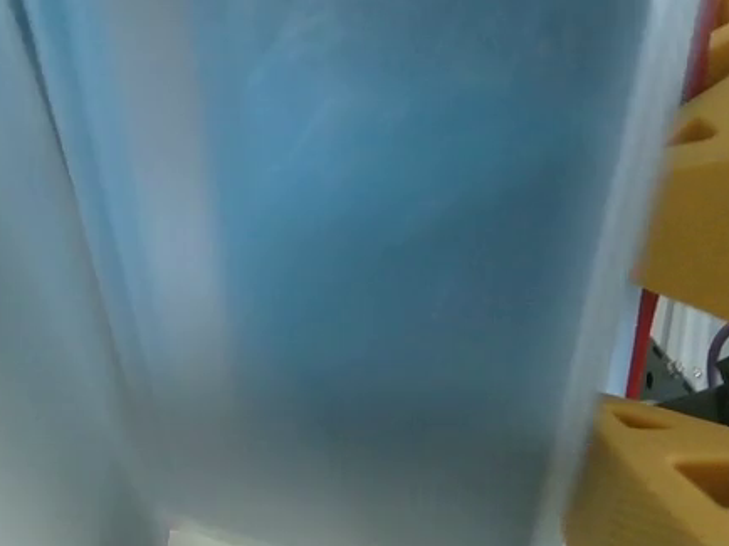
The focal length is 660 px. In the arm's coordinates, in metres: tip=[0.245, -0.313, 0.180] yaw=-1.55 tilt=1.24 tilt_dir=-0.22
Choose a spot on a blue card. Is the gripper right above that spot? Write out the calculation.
Blue card: at (341, 239)
Spot straight below the gripper: (323, 422)
Gap right in the picture ~ -0.015 m (as if seen from straight overhead; perspective puts the point's pixel right of the landing spot)
Gap up in the picture ~ 0.011 m
Picture right, in the arm's axes = (cos(yaw), sin(yaw)) = (cos(-1.55), sin(-1.55)) = (0.021, -1.000)
Picture up, in the arm's axes = (-sin(yaw), cos(yaw)) = (1.000, 0.021)
Move = gap right * picture right + gap up * picture up = -0.015 * (0.021, -1.000) + 0.011 * (1.000, 0.021) = (0.011, 0.015) m
New position = tip + move = (0.245, -0.313) + (0.011, 0.015) = (0.256, -0.298) m
Distance to move = sqrt(0.011**2 + 0.015**2) = 0.019 m
Lined up (within 0.02 m)? 0.019 < 0.02, so yes
